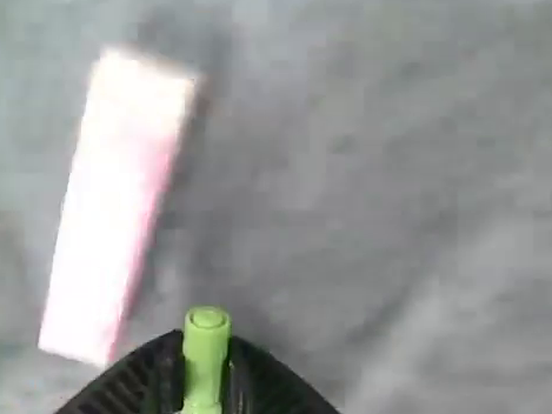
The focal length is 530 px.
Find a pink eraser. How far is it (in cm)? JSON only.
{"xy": [139, 102], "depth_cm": 9.4}
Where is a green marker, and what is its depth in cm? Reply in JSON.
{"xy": [206, 322], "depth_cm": 11.8}
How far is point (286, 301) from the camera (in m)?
0.122
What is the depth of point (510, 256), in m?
0.115
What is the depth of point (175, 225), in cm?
11.5
